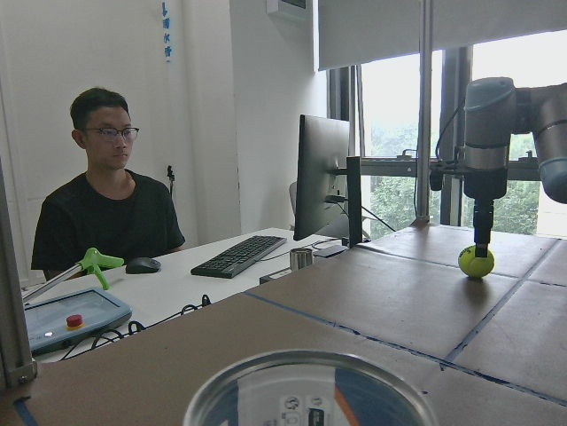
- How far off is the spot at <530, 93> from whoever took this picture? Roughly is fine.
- 67 centimetres
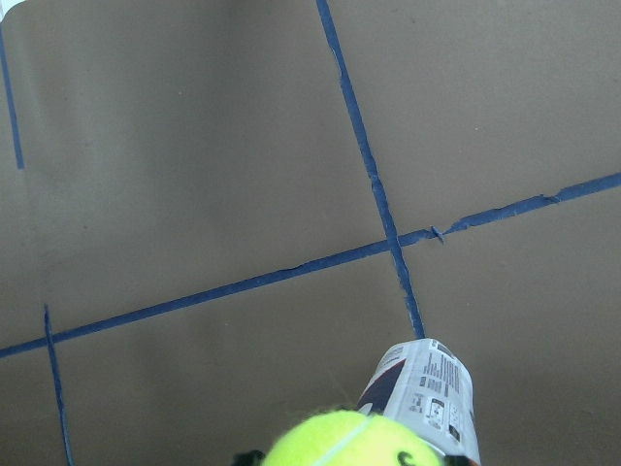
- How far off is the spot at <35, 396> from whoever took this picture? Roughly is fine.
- 51 centimetres
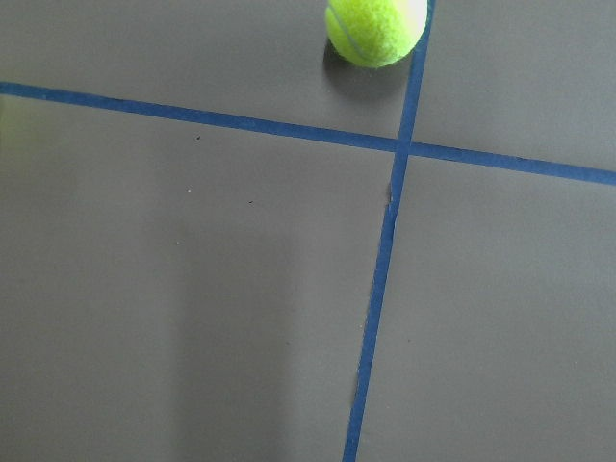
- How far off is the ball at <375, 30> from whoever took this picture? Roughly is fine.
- 28 centimetres
